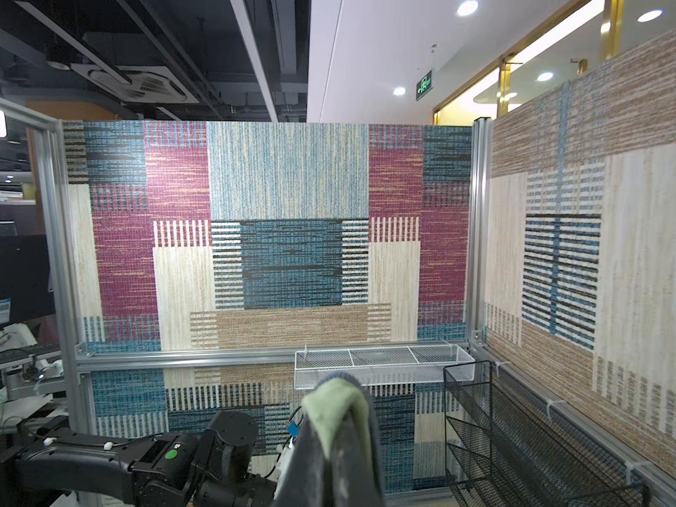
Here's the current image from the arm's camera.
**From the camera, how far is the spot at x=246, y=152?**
67.5 cm

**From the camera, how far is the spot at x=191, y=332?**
71.6 cm

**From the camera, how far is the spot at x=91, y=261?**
66.1 cm

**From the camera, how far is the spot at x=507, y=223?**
67.4 cm

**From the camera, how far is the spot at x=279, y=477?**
46.1 cm

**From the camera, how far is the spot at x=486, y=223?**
74.6 cm

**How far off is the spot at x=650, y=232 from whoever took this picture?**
40.2 cm

